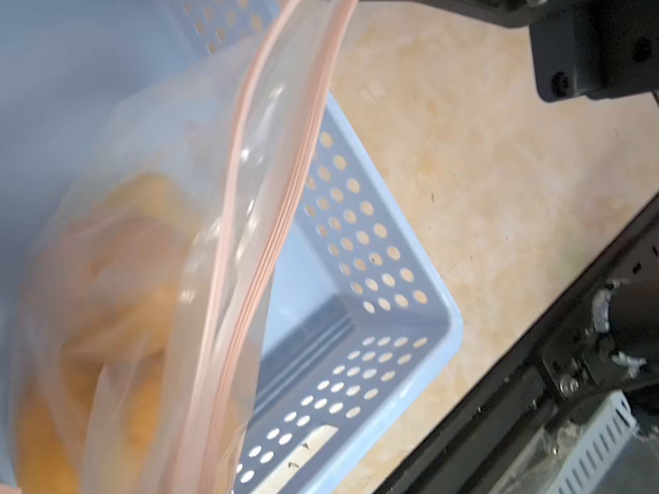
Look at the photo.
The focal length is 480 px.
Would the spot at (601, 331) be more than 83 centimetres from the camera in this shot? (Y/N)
N
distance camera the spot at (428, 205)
approx. 42.0 centimetres
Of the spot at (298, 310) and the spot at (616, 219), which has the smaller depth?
the spot at (298, 310)
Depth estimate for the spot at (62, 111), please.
approx. 26.9 centimetres
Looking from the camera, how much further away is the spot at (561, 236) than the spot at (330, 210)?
approx. 18.4 centimetres
